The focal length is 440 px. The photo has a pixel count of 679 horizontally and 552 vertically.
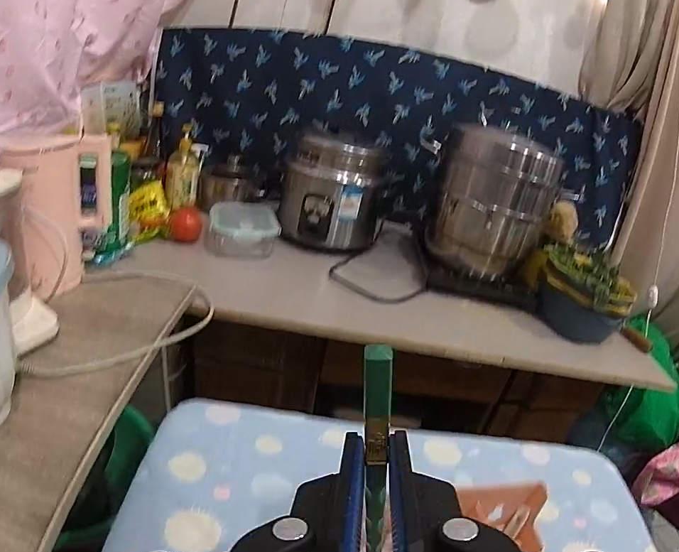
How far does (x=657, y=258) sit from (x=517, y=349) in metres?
0.671

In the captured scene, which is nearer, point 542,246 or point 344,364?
point 344,364

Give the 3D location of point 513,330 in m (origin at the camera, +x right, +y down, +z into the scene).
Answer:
(0.363, 0.109, 0.856)

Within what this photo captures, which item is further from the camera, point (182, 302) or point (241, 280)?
point (241, 280)

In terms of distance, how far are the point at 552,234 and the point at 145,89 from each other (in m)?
1.208

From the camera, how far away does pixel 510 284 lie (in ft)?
3.144

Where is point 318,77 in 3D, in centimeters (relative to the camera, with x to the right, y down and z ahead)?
(-6.5, -54.5, 110.9)

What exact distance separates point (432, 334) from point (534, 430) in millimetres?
483

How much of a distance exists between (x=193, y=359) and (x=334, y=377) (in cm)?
31.4

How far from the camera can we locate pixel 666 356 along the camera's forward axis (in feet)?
3.353

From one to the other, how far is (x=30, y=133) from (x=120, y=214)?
26.1 cm

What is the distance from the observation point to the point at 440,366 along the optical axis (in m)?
0.879

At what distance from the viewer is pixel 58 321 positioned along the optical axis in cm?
55.2

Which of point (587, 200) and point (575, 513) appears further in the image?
point (587, 200)

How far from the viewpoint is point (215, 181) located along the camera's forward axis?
3.574ft

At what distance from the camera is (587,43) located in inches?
43.80

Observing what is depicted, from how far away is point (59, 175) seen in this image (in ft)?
1.818

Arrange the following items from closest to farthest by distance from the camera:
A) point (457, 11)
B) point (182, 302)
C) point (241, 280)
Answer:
point (182, 302) → point (241, 280) → point (457, 11)

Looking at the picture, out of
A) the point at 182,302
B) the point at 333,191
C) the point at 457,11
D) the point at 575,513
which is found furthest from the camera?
the point at 457,11

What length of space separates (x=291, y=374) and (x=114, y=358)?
472mm

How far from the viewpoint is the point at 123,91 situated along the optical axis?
100.7 centimetres

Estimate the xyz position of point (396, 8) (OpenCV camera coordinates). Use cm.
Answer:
(14.9, -79.8, 111.5)

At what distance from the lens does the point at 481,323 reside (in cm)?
85.5
